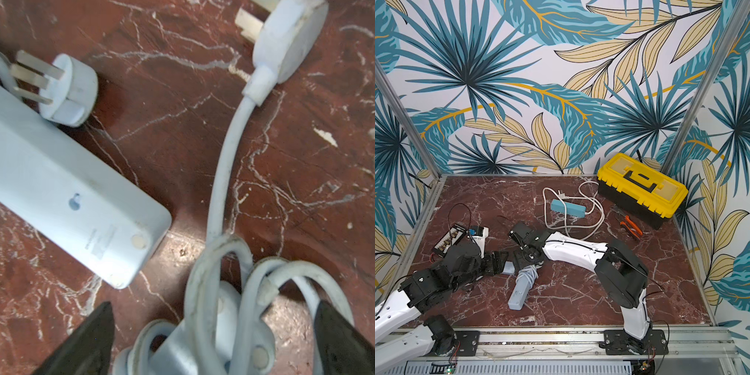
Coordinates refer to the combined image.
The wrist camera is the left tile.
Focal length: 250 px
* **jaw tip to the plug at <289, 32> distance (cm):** 11
